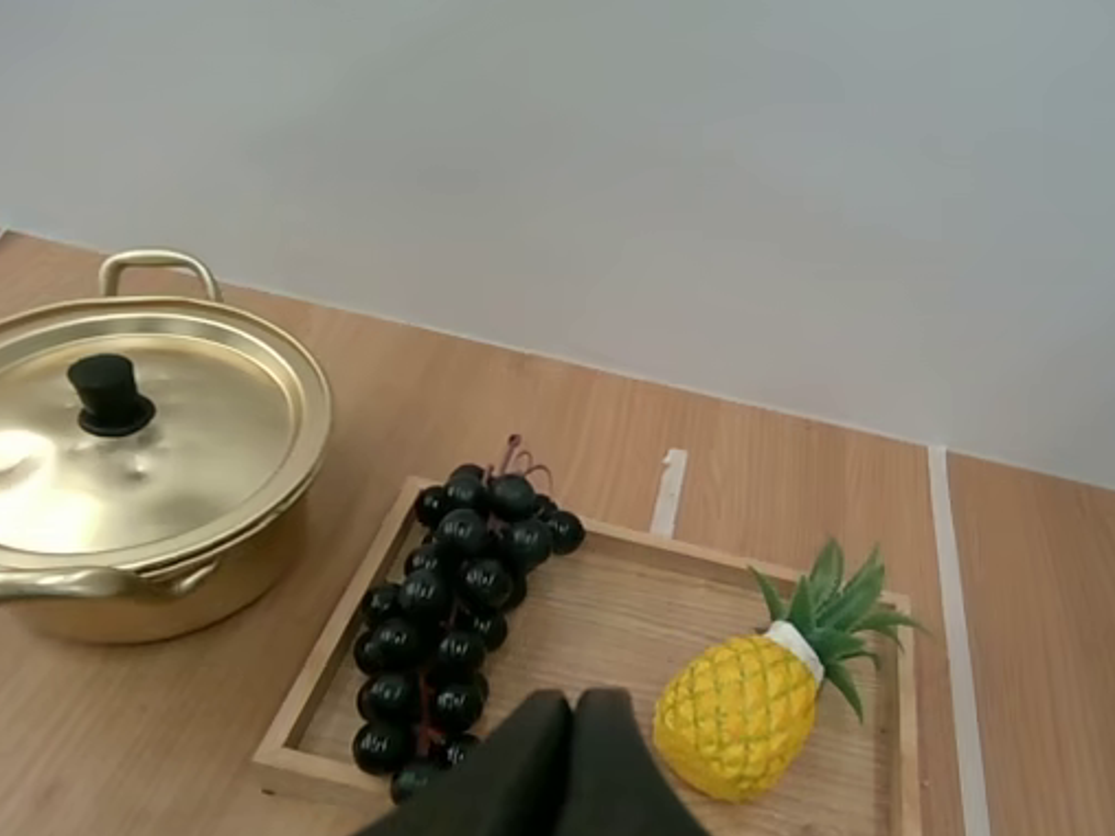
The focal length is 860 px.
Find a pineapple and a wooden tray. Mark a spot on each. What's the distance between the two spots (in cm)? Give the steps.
Pineapple: at (736, 718), depth ~ 32.3 cm
Wooden tray: at (617, 611), depth ~ 41.7 cm
Gap across the image ~ 5.8 cm
Depth gap = 41.7 - 32.3 = 9.4 cm
Straight-line distance = sqrt(gap across the image**2 + depth gap**2) = sqrt(5.8**2 + 9.4**2) = 11.0 cm
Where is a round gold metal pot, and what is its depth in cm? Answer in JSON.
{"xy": [150, 428], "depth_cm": 35.3}
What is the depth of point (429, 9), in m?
0.417
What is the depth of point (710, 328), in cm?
52.4
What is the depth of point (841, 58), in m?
0.402
